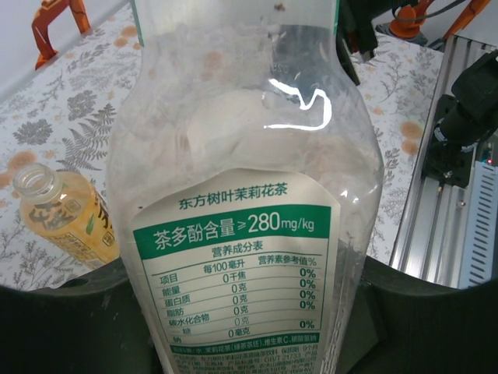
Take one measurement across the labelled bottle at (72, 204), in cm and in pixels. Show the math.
Real size ≈ 6.1 cm
Endpoints: (50, 240), (88, 180)
Size in pixels = sqrt((88 - 50)^2 + (240 - 180)^2) = 71 px
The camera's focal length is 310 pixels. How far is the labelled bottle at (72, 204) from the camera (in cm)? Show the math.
Depth = focal length * real size / size in pixels = 310 * 6.1 / 71 = 26.6 cm
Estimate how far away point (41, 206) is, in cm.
24.8
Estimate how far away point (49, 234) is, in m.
0.258
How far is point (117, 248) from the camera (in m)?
0.339
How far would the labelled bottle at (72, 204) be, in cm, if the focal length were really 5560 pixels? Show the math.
Depth = focal length * real size / size in pixels = 5560 * 6.1 / 71 = 477.7 cm
